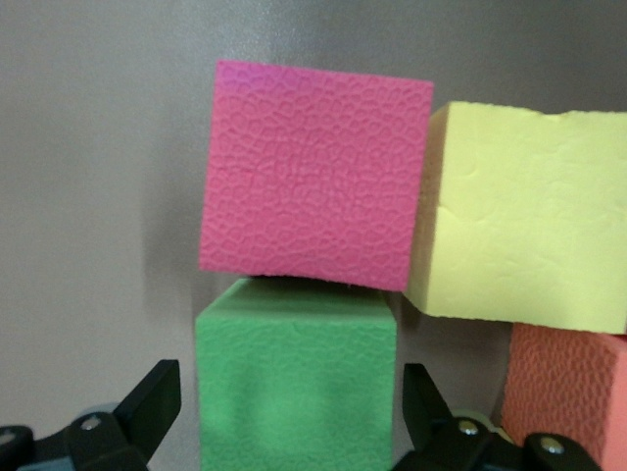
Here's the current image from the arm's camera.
- Of the salmon-red block @ x=568, y=393 and the yellow block @ x=524, y=217, which has the smaller depth?
- The yellow block
- I'd like the distance from the camera to the green block @ x=296, y=383.
- ~10.5 centimeters
- Is the magenta block @ x=315, y=177 more than 3.1 centimeters wide, edge to edge? Answer yes or no.
- Yes
